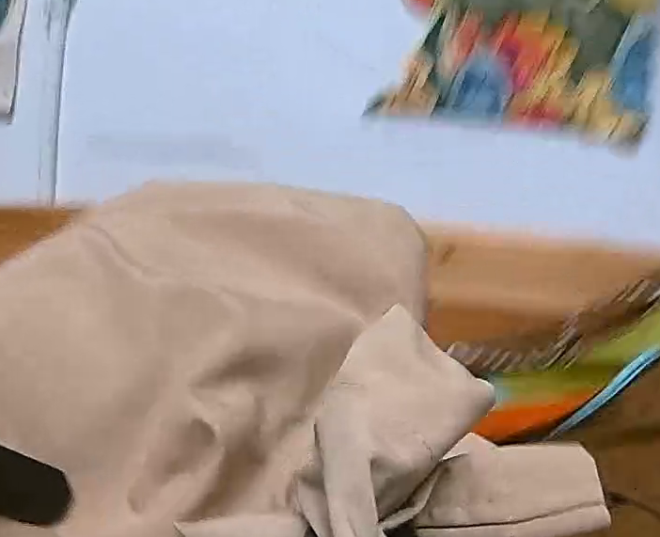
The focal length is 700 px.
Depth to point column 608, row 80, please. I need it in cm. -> Maybe 54.3 cm.
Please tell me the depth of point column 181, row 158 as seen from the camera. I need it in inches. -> I'd estimate 24.7 in.
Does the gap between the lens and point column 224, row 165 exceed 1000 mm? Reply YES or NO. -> NO
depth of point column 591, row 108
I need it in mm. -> Roughly 549 mm.
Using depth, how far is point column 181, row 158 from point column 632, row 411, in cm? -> ~44.1 cm
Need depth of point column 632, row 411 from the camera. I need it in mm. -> Depth: 375 mm.
